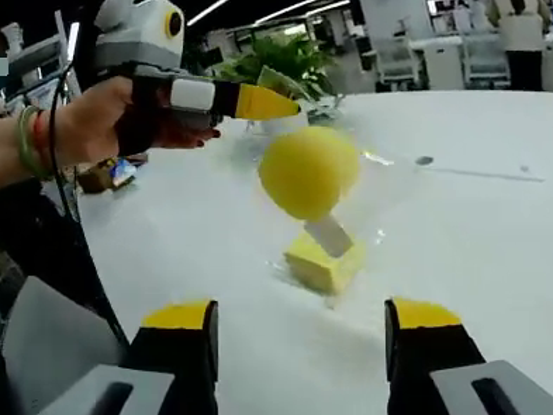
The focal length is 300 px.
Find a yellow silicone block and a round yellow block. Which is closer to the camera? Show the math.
Yellow silicone block: pixel (324, 275), depth ≈ 33.7 cm
Round yellow block: pixel (308, 169), depth ≈ 22.8 cm
Depths: 22.8 < 33.7
Closer to the camera: round yellow block
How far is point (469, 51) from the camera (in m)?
2.525
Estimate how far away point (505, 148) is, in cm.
51.5
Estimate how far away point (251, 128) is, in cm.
121.2
